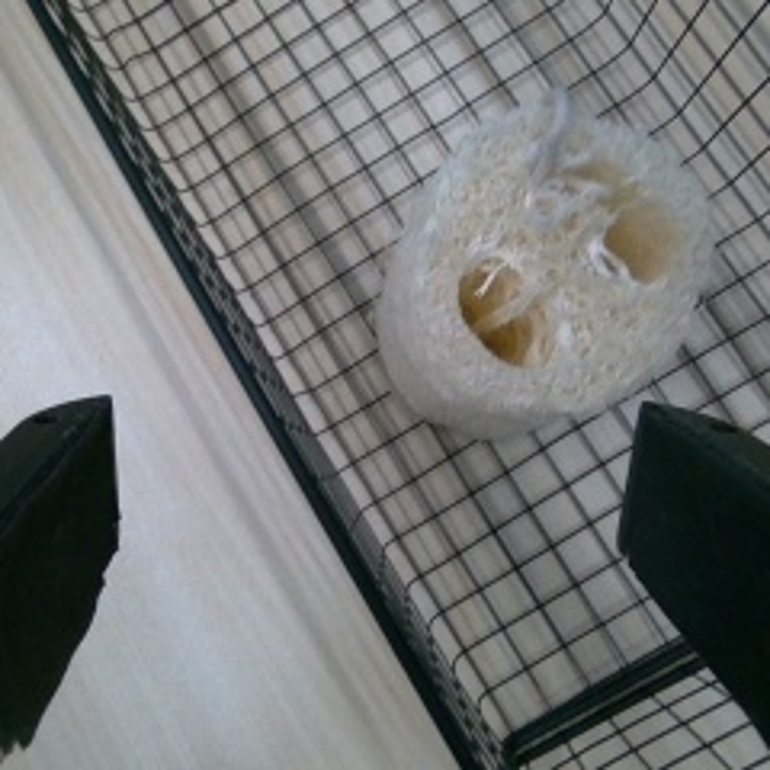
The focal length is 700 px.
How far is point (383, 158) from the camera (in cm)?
22.5
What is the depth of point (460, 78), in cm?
22.4
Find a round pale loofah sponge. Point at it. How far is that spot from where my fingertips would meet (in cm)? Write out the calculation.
Where the fingertips would meet: at (355, 438), depth ≈ 11.2 cm
Round pale loofah sponge: at (553, 248), depth ≈ 13.6 cm
Ahead = object depth - fingertip depth = 13.6 - 11.2 = 2.4 cm
Right of the fingertips ≈ 4.1 cm
Down from the fingertips ≈ -3.5 cm
Total distance = sqrt(ahead^2 + right^2 + down^2) = sqrt(2.4^2 + 4.1^2 + (-3.5)^2) = 5.9 cm
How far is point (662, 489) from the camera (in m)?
0.090
